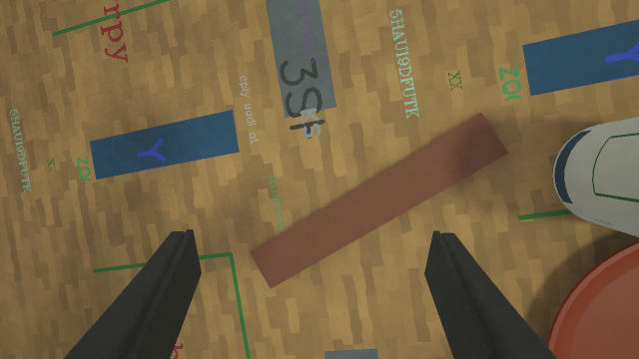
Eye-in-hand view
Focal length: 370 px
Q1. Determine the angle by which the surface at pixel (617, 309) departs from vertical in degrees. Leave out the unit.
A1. 90

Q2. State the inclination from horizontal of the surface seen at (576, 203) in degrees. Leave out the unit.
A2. 90

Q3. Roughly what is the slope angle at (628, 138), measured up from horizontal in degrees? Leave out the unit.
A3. 90

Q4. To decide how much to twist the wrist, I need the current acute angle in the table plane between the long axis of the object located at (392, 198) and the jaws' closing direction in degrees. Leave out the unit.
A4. 32

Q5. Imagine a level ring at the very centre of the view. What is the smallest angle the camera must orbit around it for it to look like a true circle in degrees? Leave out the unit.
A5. 13

